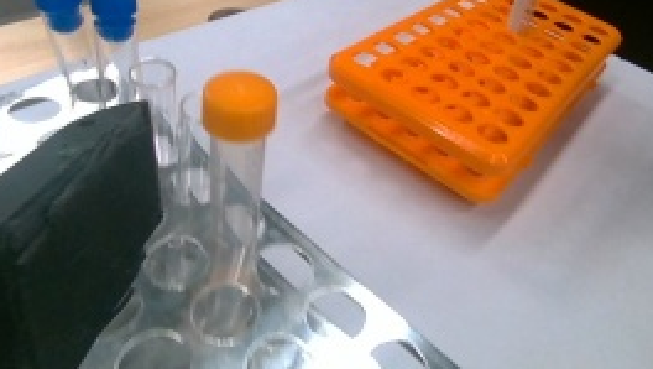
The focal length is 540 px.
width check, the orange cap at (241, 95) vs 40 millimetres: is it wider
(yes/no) no
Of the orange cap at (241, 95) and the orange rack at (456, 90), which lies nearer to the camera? the orange cap
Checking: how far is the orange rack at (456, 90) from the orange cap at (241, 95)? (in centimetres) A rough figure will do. 20 centimetres
